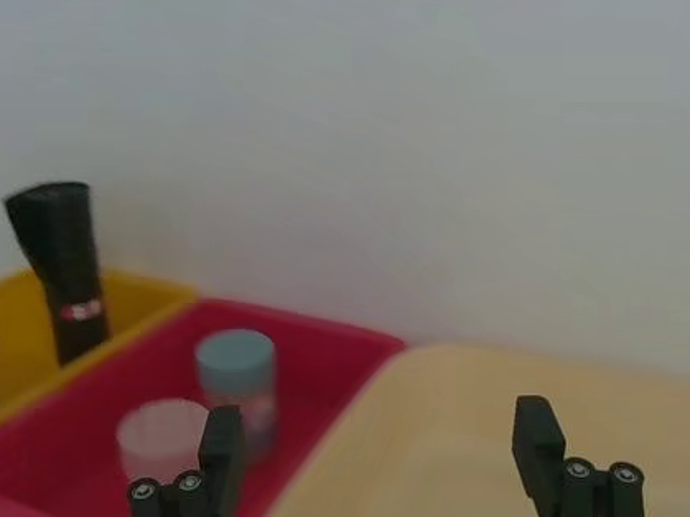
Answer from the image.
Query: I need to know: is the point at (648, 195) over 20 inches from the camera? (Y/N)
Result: N.
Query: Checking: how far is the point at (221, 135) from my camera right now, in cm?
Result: 47.9 centimetres.
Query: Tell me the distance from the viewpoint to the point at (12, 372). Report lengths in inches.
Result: 20.9 inches.
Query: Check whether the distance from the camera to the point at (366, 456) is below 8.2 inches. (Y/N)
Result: N.
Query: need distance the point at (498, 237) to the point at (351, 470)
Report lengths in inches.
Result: 6.8 inches.
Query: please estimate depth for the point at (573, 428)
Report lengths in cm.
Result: 40.8 centimetres.
